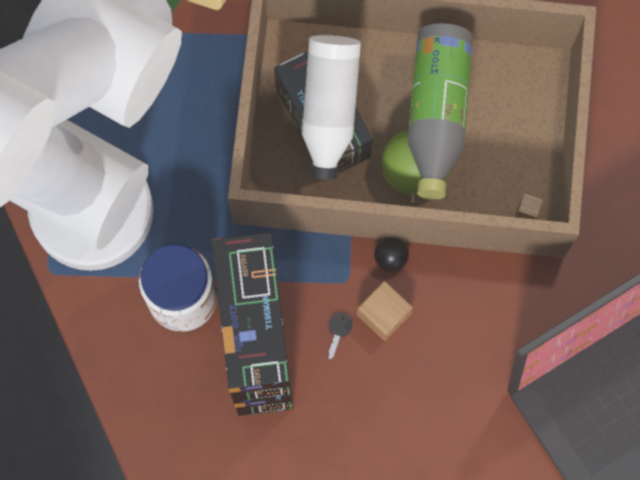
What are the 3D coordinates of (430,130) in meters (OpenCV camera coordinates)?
(0.119, -0.118, 1.934)

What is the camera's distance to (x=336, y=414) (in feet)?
6.59

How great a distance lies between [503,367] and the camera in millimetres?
2020

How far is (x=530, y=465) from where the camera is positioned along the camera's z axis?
2.00 meters

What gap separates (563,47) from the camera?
2093mm

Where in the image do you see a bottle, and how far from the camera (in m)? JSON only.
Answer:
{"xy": [330, 101], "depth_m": 1.925}

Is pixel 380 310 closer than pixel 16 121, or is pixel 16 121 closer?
pixel 16 121

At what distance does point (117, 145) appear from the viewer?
81.74 inches

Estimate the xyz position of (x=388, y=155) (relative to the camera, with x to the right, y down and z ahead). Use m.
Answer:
(0.077, -0.095, 2.007)

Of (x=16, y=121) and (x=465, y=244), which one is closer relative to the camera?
(x=16, y=121)

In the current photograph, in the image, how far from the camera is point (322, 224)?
6.601 ft

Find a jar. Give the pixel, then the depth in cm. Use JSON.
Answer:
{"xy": [178, 287], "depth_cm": 191.0}

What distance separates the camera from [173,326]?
6.547 feet

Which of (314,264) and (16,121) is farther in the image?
(314,264)

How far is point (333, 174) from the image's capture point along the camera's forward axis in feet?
6.45

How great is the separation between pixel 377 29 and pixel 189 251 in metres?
0.38

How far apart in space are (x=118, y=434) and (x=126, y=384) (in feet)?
0.19

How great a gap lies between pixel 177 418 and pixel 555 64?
60.0 cm

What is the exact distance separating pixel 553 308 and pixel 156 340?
17.76 inches
